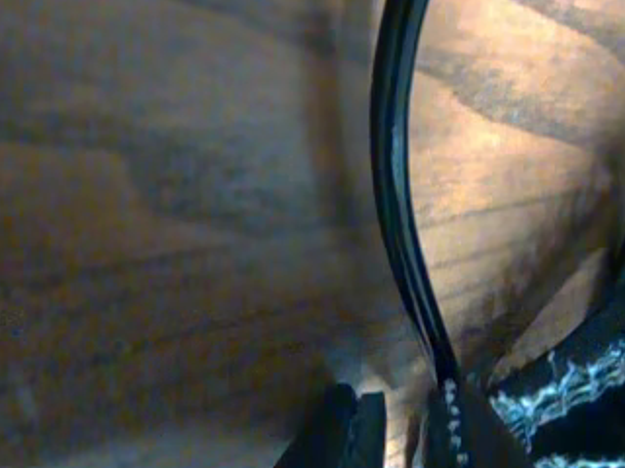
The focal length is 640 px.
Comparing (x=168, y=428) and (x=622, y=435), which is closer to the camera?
(x=168, y=428)

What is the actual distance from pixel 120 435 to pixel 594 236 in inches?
4.08

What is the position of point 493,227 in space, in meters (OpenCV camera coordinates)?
(0.031, -0.001, 0.106)

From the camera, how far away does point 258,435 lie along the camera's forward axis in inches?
3.59

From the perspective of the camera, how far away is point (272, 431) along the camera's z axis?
0.304ft

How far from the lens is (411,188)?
0.089m

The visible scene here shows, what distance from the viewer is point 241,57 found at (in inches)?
2.55

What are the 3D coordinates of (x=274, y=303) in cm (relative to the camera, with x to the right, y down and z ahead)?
(-0.4, 0.9, 8.3)

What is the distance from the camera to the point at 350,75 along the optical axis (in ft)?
0.243

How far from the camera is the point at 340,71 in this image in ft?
0.240

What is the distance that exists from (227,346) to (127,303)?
0.016m

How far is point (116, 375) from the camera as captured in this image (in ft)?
0.238

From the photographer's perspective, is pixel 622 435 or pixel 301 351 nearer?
pixel 301 351

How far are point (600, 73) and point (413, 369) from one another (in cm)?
6.3

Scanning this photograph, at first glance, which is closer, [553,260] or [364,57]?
[364,57]

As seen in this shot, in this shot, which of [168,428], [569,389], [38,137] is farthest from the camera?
[569,389]

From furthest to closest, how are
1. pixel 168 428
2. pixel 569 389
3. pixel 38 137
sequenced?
pixel 569 389, pixel 168 428, pixel 38 137

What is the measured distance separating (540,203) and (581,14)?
0.114 ft

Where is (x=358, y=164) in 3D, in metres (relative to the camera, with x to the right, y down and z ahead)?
(0.006, -0.009, 0.081)

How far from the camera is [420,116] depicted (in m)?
0.084

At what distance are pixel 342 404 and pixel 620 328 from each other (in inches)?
2.41

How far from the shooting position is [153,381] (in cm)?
7.6
